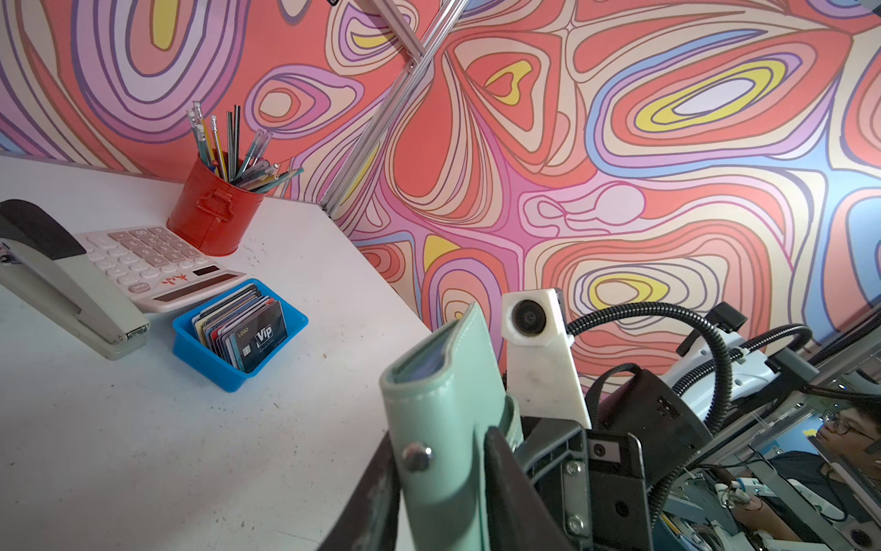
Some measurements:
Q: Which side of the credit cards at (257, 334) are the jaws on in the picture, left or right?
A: right
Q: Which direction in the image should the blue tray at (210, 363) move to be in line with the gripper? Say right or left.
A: right
